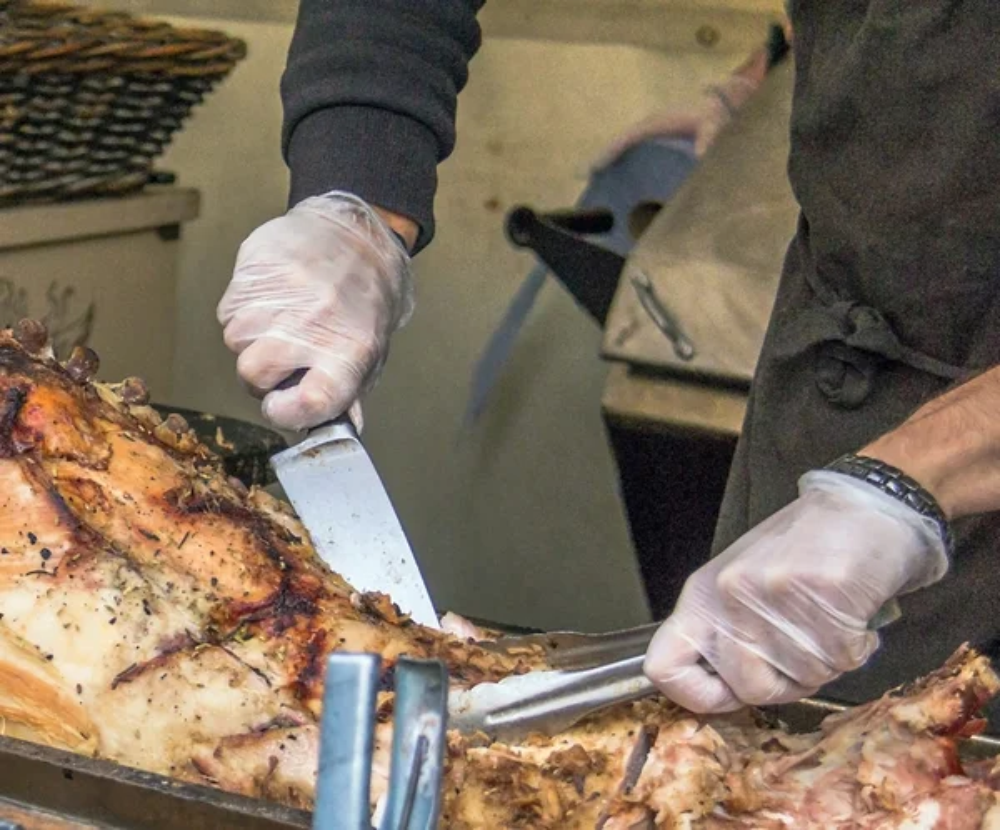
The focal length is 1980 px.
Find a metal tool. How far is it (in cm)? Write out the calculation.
Position in the image: (569, 680)
Opposite edges: (449, 710), (895, 600)
Span in the image = √((895 - 449)² + (710 - 600)²) = 459 px
Real span ≈ 16.4 cm
Depth = focal length × real span / span in the image = 1980 × 16.4 / 459 = 70.7 cm
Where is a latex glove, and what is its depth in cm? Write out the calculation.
Position in the image: (795, 599)
Opposite edges: (662, 689), (915, 512)
Span in the image = √((915 - 662)² + (689 - 512)²) = 309 px
Real span ≈ 11.0 cm
Depth = focal length × real span / span in the image = 1980 × 11.0 / 309 = 70.5 cm
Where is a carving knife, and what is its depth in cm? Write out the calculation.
Position in the image: (352, 517)
Opposite edges: (304, 439), (430, 627)
Span in the image = √((430 - 304)² + (627 - 439)²) = 226 px
Real span ≈ 9.6 cm
Depth = focal length × real span / span in the image = 1980 × 9.6 / 226 = 84.1 cm
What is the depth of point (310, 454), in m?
0.860
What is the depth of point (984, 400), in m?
0.736
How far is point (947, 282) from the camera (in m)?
0.885
